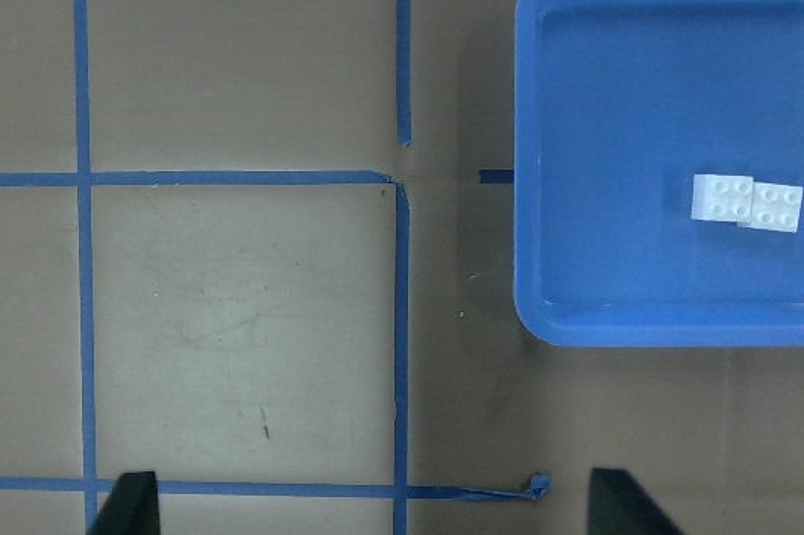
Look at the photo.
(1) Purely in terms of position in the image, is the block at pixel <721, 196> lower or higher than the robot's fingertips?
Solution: higher
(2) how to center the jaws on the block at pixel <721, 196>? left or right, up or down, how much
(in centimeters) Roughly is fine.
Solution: right by 26 centimeters / up by 4 centimeters
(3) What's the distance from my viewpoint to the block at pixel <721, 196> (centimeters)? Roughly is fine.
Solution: 49 centimeters
